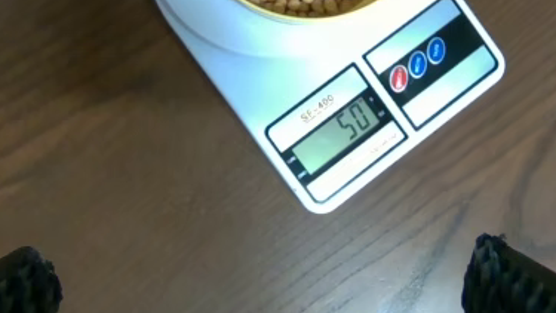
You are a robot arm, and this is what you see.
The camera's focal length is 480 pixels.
What's the camera's distance to the white scale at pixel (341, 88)? In centimetres, please. 28.3 cm
Forward gap along the tool axis between gripper tips and the display? In centimetres, please. 17.6 cm
left or right of the gripper, the white scale? Right
For the display, what's the left/right correction for the gripper? In centimetres, please. 4.9 cm to the right
